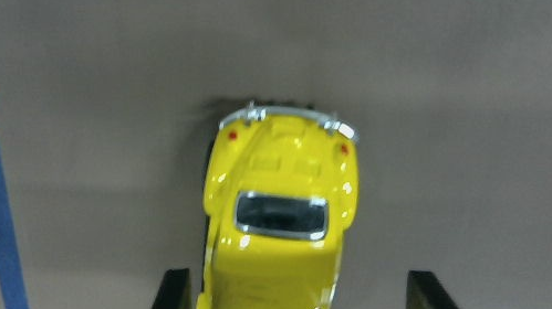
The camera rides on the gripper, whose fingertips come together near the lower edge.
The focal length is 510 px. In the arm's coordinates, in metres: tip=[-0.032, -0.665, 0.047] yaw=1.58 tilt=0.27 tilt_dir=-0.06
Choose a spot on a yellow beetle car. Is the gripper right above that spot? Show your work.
Yellow beetle car: at (281, 184)
Going straight down, the gripper lands at: (294, 274)
Error right in the picture ≈ -0.005 m
Error up in the picture ≈ 0.028 m
Picture right, in the arm's axes = (cos(yaw), sin(yaw)) = (cos(1.58), sin(1.58)) = (-0.009, 1.000)
Picture up, in the arm's axes = (-sin(yaw), cos(yaw)) = (-1.000, -0.009)
Move = error right · picture right + error up · picture up = -0.005 · (-0.009, 1.000) + 0.028 · (-1.000, -0.009) = (-0.028, -0.005) m
Goal = tip + move = (-0.032, -0.665) + (-0.028, -0.005) = (-0.060, -0.670) m
Distance to move = √((-0.028)² + (-0.005)²) = 0.028 m
Lined up (within 0.02 m)? 0.028 ≥ 0.02, so no
